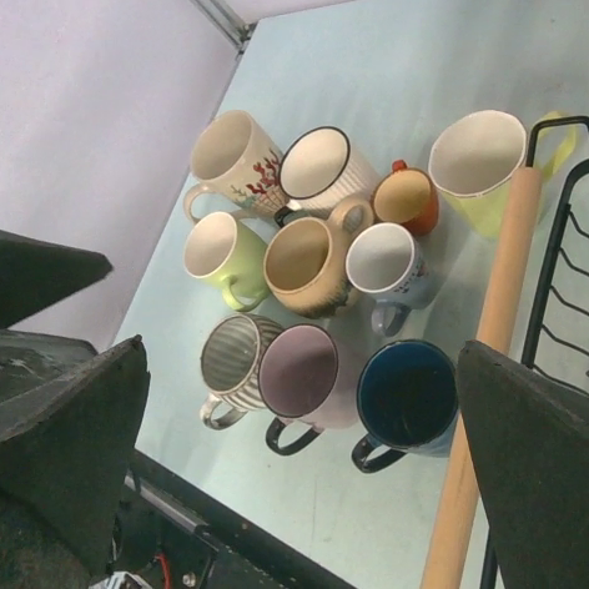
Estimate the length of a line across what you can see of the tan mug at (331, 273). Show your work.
True span ≈ 10.2 cm
Opposite edges: (307, 218), (346, 308)
Span in the image = sqrt((346 - 307)^2 + (308 - 218)^2) = 98 px
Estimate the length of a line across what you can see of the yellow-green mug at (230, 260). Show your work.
True span ≈ 7.7 cm
Opposite edges: (211, 285), (254, 232)
Span in the image = sqrt((254 - 211)^2 + (285 - 232)^2) = 68 px
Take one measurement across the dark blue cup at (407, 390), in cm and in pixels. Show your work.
True span ≈ 9.5 cm
Opposite edges: (402, 456), (412, 339)
Span in the image = sqrt((412 - 402)^2 + (456 - 339)^2) = 117 px
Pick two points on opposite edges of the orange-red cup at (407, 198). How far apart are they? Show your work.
True span ≈ 7.0 cm
Opposite edges: (378, 184), (438, 214)
Span in the image = sqrt((438 - 378)^2 + (214 - 184)^2) = 67 px
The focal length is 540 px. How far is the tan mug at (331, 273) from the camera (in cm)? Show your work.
Depth = focal length * true span / span in the image = 540 * 10.2 / 98 = 56.2 cm
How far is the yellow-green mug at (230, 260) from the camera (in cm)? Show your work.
Depth = focal length * true span / span in the image = 540 * 7.7 / 68 = 61.1 cm
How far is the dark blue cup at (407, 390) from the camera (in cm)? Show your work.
Depth = focal length * true span / span in the image = 540 * 9.5 / 117 = 43.8 cm
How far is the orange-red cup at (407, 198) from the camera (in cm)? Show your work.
Depth = focal length * true span / span in the image = 540 * 7.0 / 67 = 56.4 cm
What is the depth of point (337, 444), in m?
0.541
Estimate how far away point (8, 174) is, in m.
0.725
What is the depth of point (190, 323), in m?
0.728
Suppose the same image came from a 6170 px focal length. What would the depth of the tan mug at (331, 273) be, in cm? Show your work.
Depth = focal length * true span / span in the image = 6170 * 10.2 / 98 = 642.2 cm
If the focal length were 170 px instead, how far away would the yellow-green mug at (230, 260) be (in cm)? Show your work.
Depth = focal length * true span / span in the image = 170 * 7.7 / 68 = 19.2 cm
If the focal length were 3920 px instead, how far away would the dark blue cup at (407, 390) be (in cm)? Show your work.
Depth = focal length * true span / span in the image = 3920 * 9.5 / 117 = 318.3 cm
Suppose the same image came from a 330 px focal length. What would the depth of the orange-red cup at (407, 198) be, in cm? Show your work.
Depth = focal length * true span / span in the image = 330 * 7.0 / 67 = 34.5 cm
